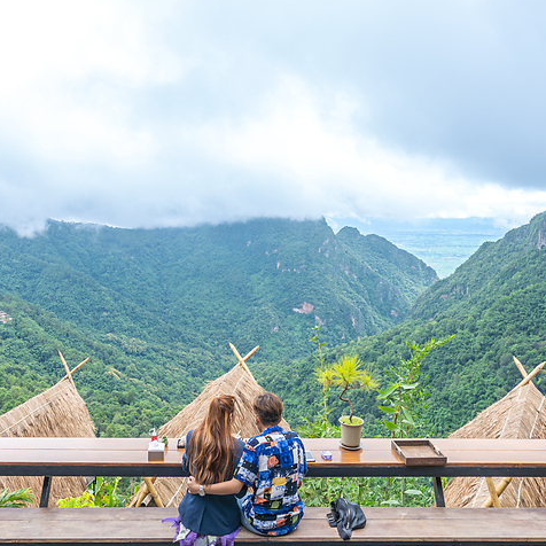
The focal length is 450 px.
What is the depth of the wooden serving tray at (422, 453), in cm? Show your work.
Edges: (391, 440), (446, 462)
True size ≈ 31.6 cm
Apparent size = √((446 - 391)² + (462 - 440)²) = 59 px
Depth = focal length × true size / apparent size = 450 × 31.6 / 59 = 241.0 cm
